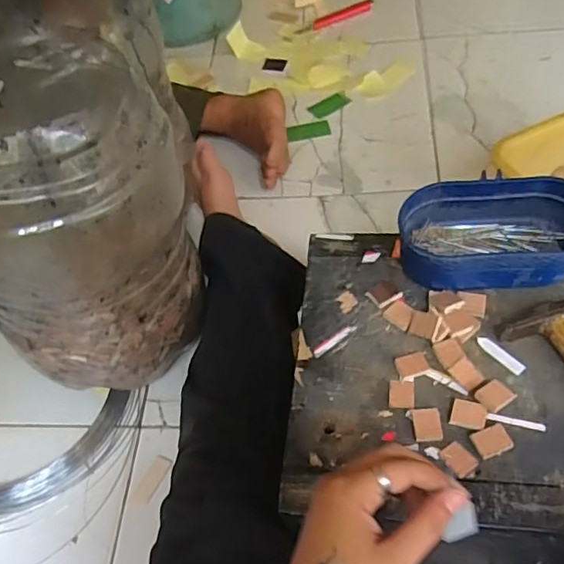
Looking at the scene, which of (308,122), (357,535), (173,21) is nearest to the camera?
(357,535)

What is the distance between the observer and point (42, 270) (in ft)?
1.49

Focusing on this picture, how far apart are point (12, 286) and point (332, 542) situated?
0.36 m

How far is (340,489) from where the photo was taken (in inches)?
10.41

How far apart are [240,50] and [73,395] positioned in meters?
0.74

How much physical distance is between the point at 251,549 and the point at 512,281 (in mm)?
307

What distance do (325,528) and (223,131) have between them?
791mm

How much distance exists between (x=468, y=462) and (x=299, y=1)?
1.11 meters

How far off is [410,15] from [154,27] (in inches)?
24.95

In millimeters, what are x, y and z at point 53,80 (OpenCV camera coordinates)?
(-244, -203, 622)

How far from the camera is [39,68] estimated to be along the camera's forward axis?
0.60 m

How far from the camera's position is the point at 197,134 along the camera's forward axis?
0.96 meters

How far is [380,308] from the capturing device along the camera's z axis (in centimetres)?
44.8

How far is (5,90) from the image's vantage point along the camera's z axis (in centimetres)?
59.0

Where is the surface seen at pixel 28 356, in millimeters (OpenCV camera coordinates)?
(-278, 87, 570)

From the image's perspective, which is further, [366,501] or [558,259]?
[558,259]

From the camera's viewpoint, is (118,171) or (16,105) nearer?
(118,171)

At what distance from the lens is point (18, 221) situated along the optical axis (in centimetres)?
42.1

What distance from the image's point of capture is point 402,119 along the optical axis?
3.104 ft

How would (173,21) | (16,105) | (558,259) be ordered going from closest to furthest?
1. (558,259)
2. (16,105)
3. (173,21)

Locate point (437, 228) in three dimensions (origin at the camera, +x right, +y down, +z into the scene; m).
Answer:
(0.141, -0.041, 0.490)

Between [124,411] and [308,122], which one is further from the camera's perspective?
[308,122]

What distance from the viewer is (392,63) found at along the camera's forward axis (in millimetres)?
1051
